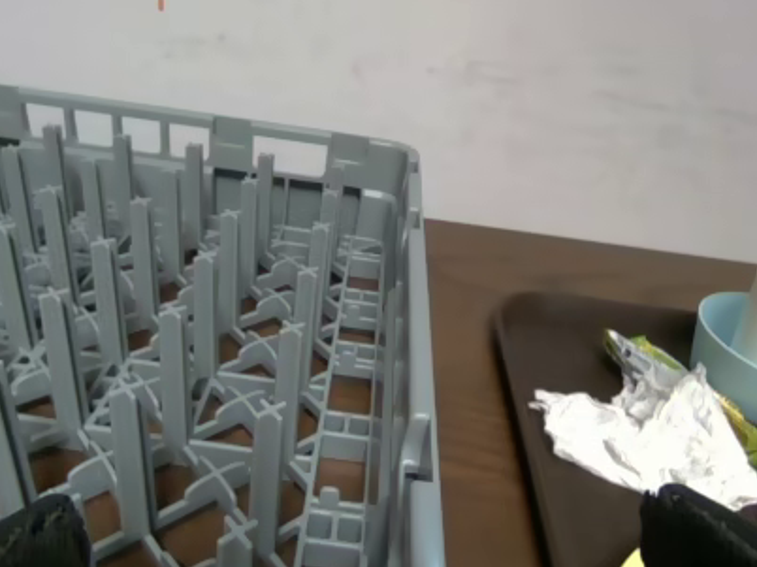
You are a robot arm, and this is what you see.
(1) Along the approach vector, what's the offset from the TCP to the grey dish rack at pixel (151, 287)?
1. 41 centimeters
2. 14 centimeters
3. 28 centimeters
4. 20 centimeters
Solution: 3. 28 centimeters
(2) By how much should the gripper move forward to bring its tips level with the white napkin at pixel (654, 439)?
1. 20 centimeters
2. 11 centimeters
Solution: 1. 20 centimeters
(3) How big is the sideways gap from the hand to the white napkin at pixel (654, 439), and which way?
1. 16 centimeters to the left
2. 16 centimeters to the right
Solution: 2. 16 centimeters to the right
(4) Tell me the sideways distance I'd have to cover to line up with the grey dish rack at pixel (151, 287).
1. 13 centimeters to the right
2. 13 centimeters to the left
Solution: 2. 13 centimeters to the left
